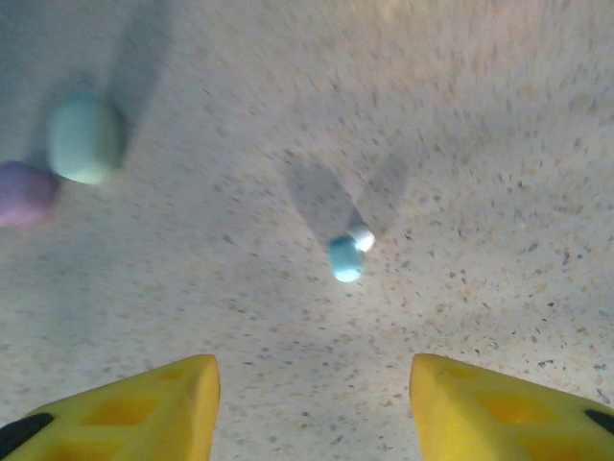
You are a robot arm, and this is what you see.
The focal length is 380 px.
Question: Exercise: find the lateral displacement from the fingertips to the tiny light blue earbud at (345, 258).
Answer: Right 0.6 inches

Question: tcp to the tiny light blue earbud at (345, 258) along the approach axis, how far
Answer: 3.2 inches

